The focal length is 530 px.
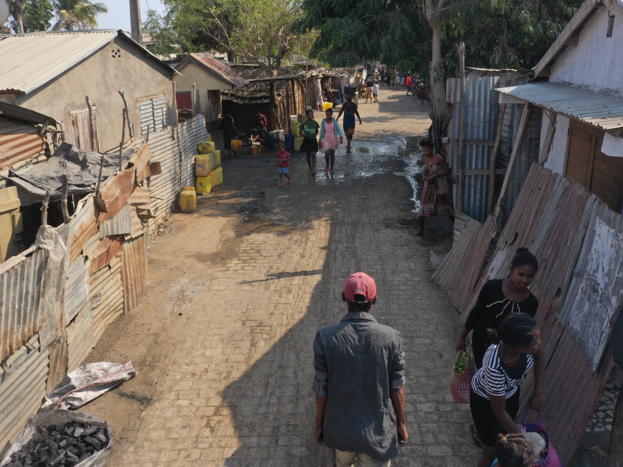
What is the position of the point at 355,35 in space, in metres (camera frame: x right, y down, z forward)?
(1.15, -5.14, 13.65)

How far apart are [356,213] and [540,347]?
750 centimetres

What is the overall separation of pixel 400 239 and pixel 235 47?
19945 millimetres

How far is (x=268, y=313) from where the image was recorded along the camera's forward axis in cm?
695

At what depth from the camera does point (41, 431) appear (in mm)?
4561

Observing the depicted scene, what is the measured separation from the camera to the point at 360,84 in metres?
36.1

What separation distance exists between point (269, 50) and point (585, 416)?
23.1 meters

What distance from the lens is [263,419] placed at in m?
4.94

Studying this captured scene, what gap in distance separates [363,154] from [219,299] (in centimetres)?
1012

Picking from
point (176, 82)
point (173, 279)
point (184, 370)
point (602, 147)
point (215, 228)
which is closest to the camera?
point (602, 147)

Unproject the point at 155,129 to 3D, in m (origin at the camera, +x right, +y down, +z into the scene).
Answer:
(-3.53, -2.35, 11.98)

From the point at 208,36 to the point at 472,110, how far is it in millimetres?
23223

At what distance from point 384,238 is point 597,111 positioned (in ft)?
17.3

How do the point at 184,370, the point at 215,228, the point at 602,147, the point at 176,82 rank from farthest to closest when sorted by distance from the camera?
1. the point at 176,82
2. the point at 215,228
3. the point at 184,370
4. the point at 602,147

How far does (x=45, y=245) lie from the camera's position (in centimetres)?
484

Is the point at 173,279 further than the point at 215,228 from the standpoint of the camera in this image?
No

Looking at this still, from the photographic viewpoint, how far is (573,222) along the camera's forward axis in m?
4.95

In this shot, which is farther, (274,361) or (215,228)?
(215,228)

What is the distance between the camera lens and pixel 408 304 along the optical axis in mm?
7058

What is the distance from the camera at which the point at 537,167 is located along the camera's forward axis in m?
6.19

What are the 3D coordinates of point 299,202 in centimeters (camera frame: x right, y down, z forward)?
(-26, -70, 1192)

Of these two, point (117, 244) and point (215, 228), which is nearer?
point (117, 244)

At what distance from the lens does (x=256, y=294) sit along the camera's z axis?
7.51 metres
